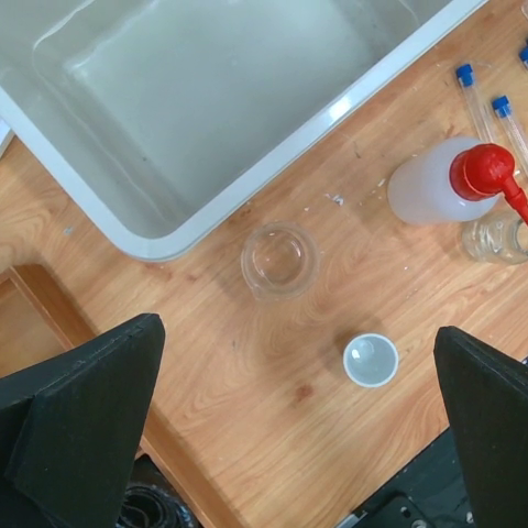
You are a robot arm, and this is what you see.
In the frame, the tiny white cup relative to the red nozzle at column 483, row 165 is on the left.
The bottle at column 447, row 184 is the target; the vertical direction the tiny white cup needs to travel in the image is up.
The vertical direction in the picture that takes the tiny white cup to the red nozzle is up.
